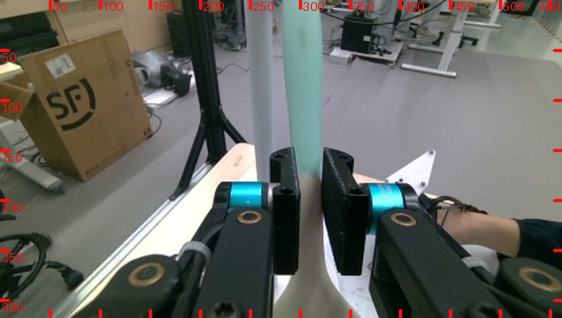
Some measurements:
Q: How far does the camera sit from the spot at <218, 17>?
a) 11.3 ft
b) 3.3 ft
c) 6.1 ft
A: a) 11.3 ft
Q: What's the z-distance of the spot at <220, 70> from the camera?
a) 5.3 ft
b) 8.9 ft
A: b) 8.9 ft
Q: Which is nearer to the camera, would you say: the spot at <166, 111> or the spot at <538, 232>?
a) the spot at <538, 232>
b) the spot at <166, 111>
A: a) the spot at <538, 232>
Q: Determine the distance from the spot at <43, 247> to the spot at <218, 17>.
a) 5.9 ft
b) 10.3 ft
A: b) 10.3 ft
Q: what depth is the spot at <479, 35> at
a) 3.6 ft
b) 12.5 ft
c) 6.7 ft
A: b) 12.5 ft
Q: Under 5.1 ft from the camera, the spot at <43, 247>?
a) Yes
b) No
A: a) Yes
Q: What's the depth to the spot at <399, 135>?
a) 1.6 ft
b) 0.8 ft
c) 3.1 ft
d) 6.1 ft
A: d) 6.1 ft
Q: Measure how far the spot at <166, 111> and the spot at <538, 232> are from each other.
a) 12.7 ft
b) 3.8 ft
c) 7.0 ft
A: c) 7.0 ft
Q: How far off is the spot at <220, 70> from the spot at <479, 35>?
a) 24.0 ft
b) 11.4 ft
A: b) 11.4 ft
